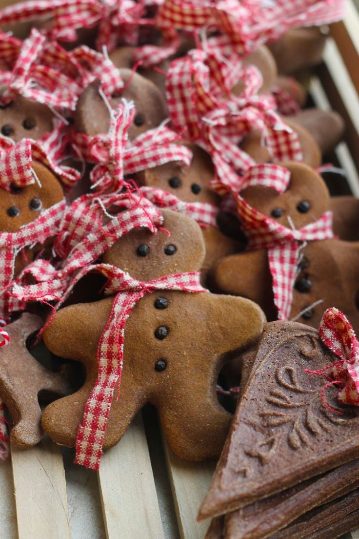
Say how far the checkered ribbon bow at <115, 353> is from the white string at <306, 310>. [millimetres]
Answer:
76 mm
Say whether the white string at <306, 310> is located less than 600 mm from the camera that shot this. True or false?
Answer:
True
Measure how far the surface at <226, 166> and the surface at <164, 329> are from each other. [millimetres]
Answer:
81 mm
